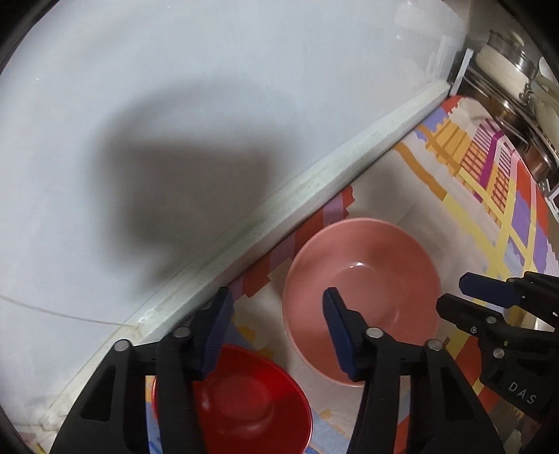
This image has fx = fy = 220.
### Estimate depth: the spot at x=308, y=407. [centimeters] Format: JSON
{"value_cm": 10}

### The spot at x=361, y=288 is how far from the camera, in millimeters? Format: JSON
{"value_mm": 179}

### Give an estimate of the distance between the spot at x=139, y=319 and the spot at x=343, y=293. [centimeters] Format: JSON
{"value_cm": 18}

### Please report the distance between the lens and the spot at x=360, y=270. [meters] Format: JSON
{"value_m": 0.18}

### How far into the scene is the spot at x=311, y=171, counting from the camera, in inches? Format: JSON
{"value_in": 7}

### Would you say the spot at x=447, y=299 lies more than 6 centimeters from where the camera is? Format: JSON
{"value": true}

